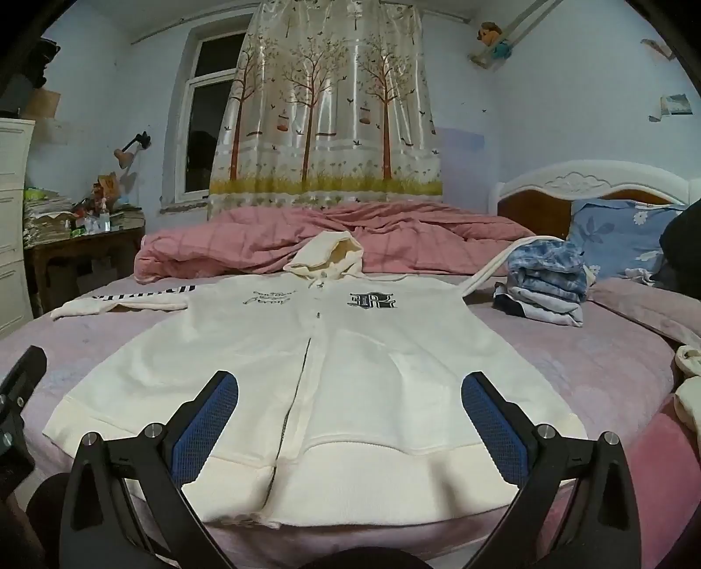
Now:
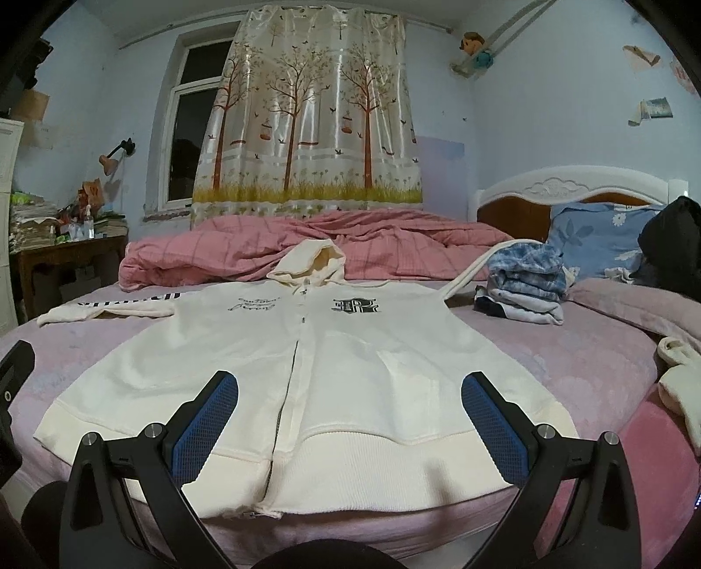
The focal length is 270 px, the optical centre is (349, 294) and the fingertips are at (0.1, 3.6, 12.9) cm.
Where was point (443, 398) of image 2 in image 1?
[454, 407]
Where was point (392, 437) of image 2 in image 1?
[399, 447]
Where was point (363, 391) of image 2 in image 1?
[372, 397]
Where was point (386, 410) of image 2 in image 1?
[395, 418]
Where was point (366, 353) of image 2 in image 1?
[377, 355]
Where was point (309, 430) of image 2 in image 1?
[315, 438]
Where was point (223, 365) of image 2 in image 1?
[230, 363]
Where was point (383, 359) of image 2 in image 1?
[395, 361]
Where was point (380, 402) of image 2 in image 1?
[389, 408]
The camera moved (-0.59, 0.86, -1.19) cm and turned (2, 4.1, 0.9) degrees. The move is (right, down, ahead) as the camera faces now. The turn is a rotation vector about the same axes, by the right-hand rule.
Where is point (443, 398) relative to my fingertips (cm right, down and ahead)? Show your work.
Same point in image 1: (454, 407)
Lens distortion: too large to triangulate
Depth ≈ 22.4 cm
Right of the camera ≈ 8.6 cm
Down from the camera ≈ 9.6 cm
From the fingertips = (right, down, depth) − fingertips = (8.6, 9.6, 22.4) − (0.1, 3.6, 12.9) = (8.5, 6.0, 9.5) cm
Between the fingers? no
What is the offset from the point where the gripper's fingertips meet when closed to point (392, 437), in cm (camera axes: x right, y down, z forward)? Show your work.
Same point in image 1: (399, 447)
Lens distortion: too large to triangulate
Depth ≈ 17.6 cm
Right of the camera ≈ 3.1 cm
Down from the camera ≈ 10.5 cm
From the fingertips = (right, down, depth) − fingertips = (3.1, 10.5, 17.6) − (0.1, 3.6, 12.9) = (3.0, 6.9, 4.7) cm
Between the fingers? no
